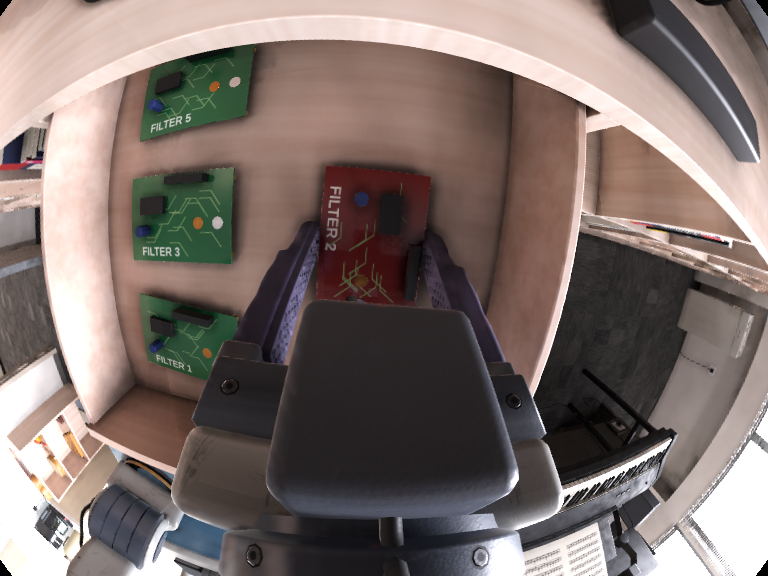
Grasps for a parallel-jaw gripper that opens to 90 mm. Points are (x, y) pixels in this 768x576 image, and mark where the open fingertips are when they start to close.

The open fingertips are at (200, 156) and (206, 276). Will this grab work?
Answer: Yes

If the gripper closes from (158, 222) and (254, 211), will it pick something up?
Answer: No

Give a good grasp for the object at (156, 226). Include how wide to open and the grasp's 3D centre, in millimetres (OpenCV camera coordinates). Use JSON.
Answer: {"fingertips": [[181, 276], [182, 156]], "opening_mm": 82, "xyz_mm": [-137, -48, 152]}

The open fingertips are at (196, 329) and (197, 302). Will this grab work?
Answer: Yes

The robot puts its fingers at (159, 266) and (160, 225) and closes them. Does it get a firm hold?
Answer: No

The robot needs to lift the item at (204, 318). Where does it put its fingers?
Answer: [[193, 296], [195, 334]]

